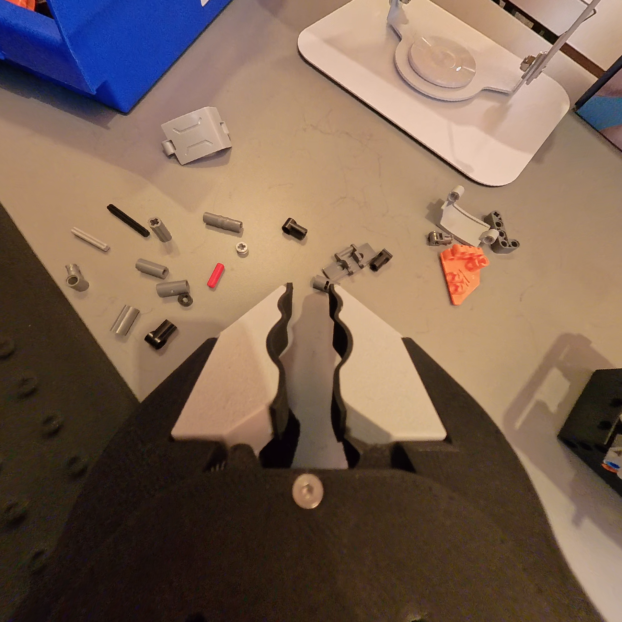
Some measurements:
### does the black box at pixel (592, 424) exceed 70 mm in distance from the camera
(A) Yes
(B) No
A

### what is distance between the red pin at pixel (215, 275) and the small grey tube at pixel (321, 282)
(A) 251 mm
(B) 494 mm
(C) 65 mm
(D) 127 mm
C

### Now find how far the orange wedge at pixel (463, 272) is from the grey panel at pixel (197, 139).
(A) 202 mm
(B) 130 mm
A

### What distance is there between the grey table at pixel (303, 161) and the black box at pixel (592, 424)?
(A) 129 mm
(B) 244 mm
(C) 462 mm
B

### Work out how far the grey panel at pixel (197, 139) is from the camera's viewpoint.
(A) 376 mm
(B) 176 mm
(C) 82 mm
B

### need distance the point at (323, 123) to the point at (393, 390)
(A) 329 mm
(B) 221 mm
B

